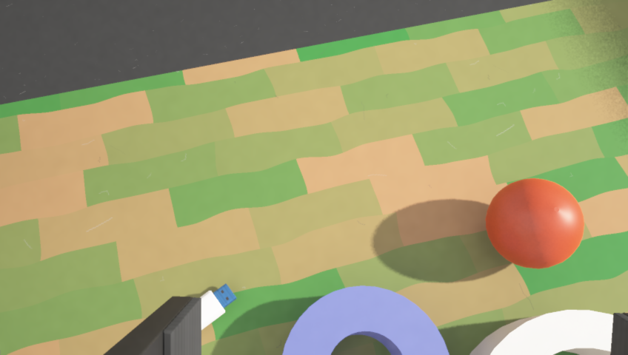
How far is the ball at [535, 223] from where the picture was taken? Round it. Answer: 20 centimetres
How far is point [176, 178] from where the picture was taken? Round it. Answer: 24 centimetres
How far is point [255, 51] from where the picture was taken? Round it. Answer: 129 centimetres
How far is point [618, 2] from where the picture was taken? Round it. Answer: 30 centimetres
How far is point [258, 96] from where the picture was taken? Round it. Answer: 26 centimetres
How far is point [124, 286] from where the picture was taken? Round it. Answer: 22 centimetres
